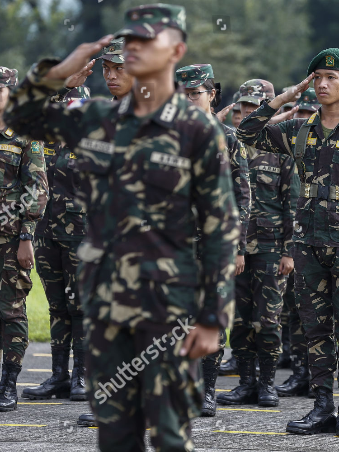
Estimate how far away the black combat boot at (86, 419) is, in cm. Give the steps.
Opposite edges: (76, 421), (96, 421)
Real size: about 13.4 cm
Apparent size = 96 - 76 = 20 px
Focal length: about 1810 px
Distance from the camera = focal length * real size / apparent size = 1810 * 13.4 / 20 = 1212.7 cm
